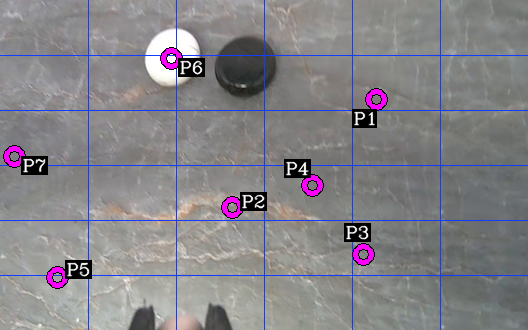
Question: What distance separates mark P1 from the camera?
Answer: 29.8 centimeters

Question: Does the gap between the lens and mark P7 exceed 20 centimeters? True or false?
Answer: true

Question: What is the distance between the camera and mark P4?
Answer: 28.7 centimeters

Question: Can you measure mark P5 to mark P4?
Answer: 21.2 centimeters

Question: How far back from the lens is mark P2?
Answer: 28.8 centimeters

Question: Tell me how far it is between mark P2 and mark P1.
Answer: 12.9 centimeters

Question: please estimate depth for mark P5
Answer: 28.6 centimeters

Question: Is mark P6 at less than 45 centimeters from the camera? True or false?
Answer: true

